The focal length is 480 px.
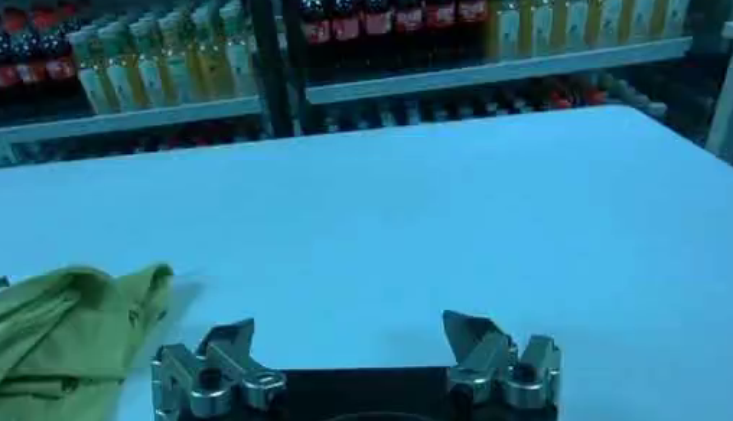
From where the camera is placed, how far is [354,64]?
1.103m

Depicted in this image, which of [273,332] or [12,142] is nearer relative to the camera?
[273,332]

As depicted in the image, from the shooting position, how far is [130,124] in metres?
1.112

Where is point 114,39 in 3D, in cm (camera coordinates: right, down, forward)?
(-57.5, -39.0, 106.7)

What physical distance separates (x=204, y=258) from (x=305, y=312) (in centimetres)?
12.9

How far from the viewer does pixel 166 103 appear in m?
1.120

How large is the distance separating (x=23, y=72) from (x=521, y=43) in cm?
114.1

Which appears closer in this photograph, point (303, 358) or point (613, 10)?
point (303, 358)

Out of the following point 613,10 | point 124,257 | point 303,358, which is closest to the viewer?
point 303,358

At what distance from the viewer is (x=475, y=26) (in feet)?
3.506

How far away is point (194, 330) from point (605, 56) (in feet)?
3.470

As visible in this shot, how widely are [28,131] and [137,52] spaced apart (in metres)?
0.329

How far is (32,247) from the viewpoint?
0.470m

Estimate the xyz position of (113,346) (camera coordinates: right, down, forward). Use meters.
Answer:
(-0.161, 0.087, 0.291)

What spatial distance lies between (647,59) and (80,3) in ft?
4.480

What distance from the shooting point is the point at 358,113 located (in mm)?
1249

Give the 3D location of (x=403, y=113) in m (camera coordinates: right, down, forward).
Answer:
(0.093, -0.250, 1.254)

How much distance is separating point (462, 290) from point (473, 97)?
40.03 inches

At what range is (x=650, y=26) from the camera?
1.075m

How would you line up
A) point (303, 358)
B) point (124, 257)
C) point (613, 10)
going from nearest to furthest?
point (303, 358) → point (124, 257) → point (613, 10)

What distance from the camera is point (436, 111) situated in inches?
48.90

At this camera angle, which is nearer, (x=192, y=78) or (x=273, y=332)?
(x=273, y=332)

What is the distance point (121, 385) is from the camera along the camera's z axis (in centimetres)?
28.1
